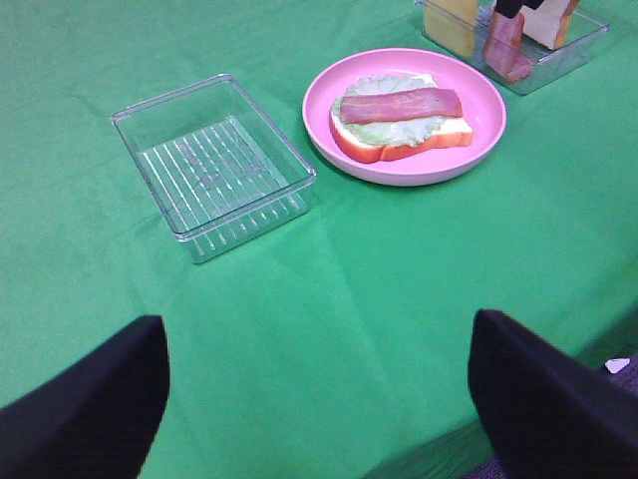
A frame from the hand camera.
length of the reddish bacon strip at [422, 102] (cm) = 12.5
width of the sandwich at [391, 117] in scene (cm) = 13.9
